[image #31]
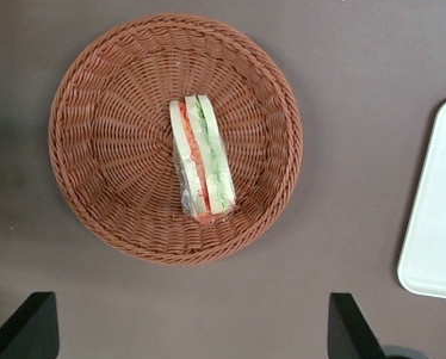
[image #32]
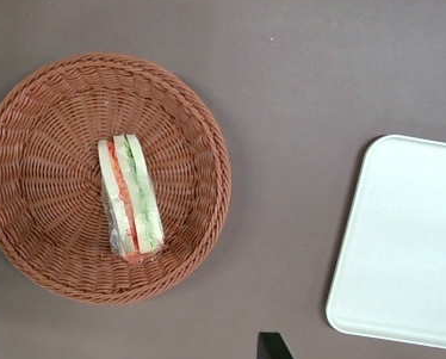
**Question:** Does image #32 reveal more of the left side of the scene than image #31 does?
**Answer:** no

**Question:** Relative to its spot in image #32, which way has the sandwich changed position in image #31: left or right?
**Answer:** right

